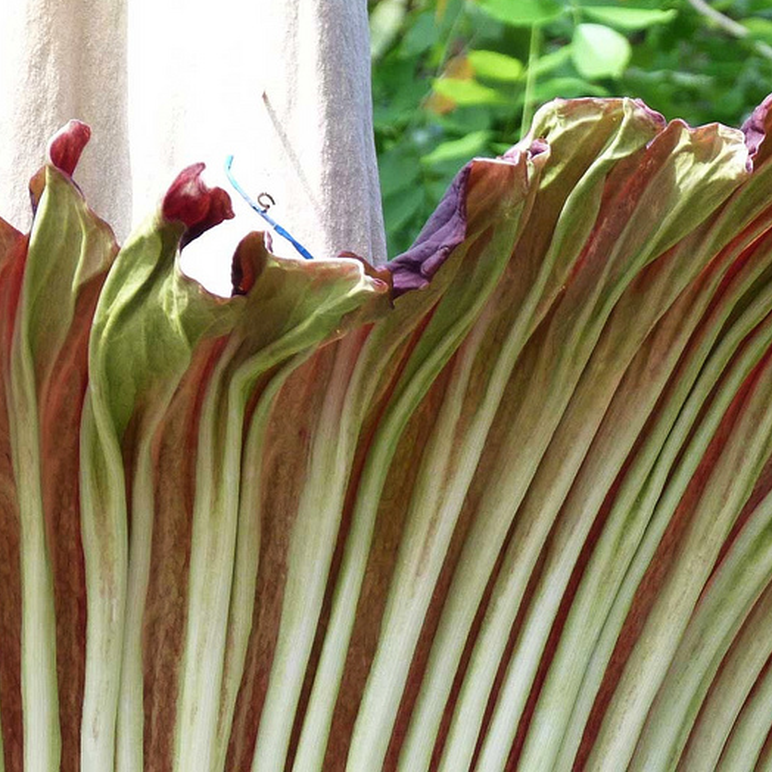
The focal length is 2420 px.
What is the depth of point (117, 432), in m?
0.806
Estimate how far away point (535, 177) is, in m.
0.782
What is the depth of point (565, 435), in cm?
84.6
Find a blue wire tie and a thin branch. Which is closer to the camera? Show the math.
Blue wire tie: at (264, 211), depth ≈ 87.6 cm
Thin branch: at (713, 12), depth ≈ 193.7 cm
Depths: 87.6 < 193.7
Answer: blue wire tie
